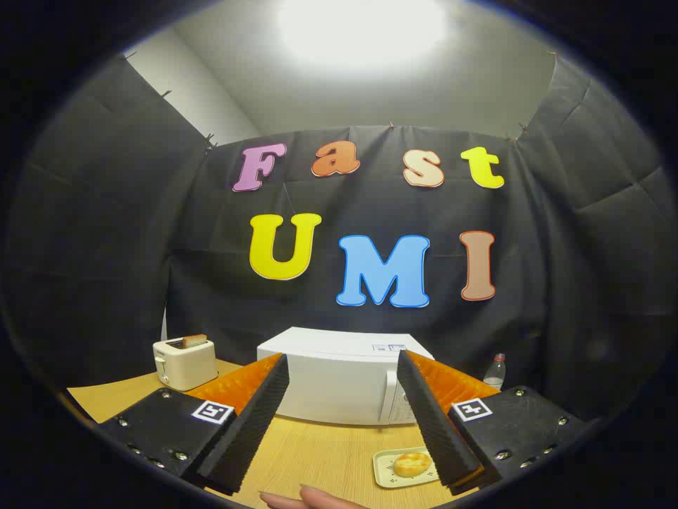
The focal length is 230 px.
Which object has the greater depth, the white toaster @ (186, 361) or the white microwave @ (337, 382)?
The white toaster is deeper.
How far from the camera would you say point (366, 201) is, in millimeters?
Point (366, 201) sits about 913 mm away.
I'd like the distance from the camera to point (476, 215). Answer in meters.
Maybe 0.811 m.
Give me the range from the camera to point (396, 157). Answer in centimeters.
Point (396, 157) sits about 95.8 cm away.
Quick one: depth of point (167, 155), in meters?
I'd estimate 0.816 m.
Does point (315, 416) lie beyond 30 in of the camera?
no
